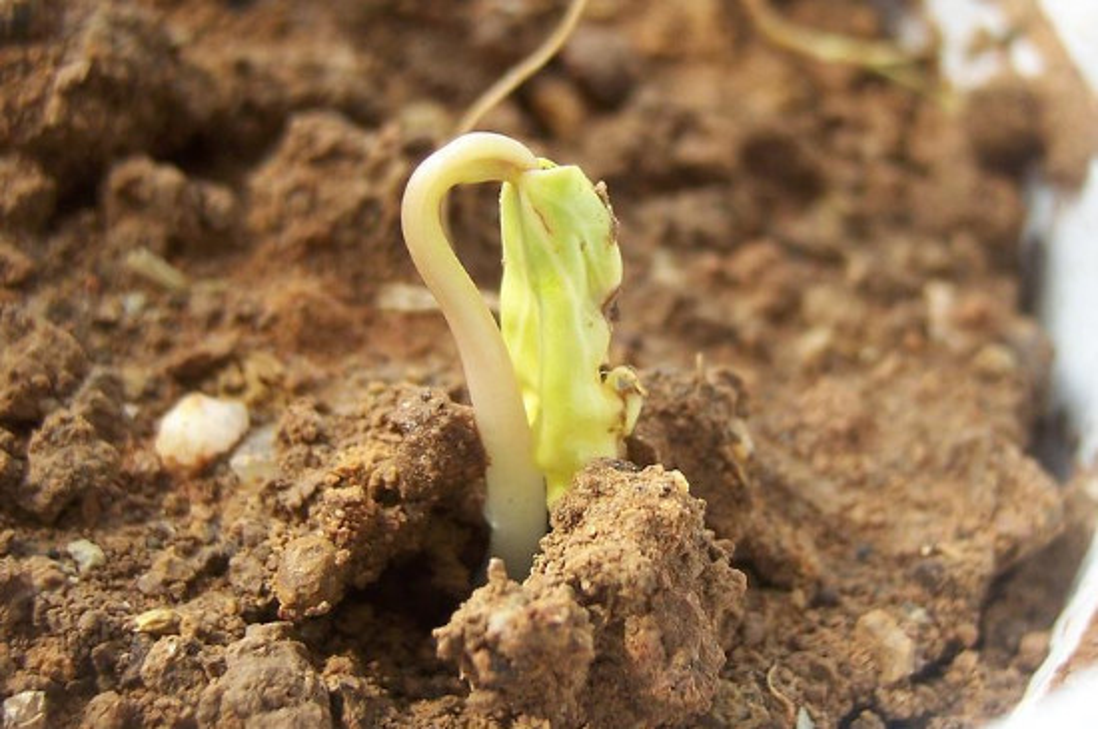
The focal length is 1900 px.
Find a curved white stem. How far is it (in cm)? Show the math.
Location: (482, 336)
Opposite edges: (450, 144), (522, 576)
Span in the image = √((522 - 450)² + (576 - 144)²) = 438 px
Physical span ≈ 3.0 cm
Depth = focal length × physical span / span in the image = 1900 × 3.0 / 438 = 13.0 cm
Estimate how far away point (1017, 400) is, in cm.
16.8
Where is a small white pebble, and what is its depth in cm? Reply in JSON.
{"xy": [200, 430], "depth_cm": 14.4}
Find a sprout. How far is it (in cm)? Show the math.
Location: (538, 320)
Opposite edges: (502, 136), (526, 572)
Span in the image = √((526 - 502)² + (572 - 136)²) = 437 px
Physical span ≈ 3.0 cm
Depth = focal length × physical span / span in the image = 1900 × 3.0 / 437 = 13.0 cm
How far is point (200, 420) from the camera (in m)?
0.144
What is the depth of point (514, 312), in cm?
13.3
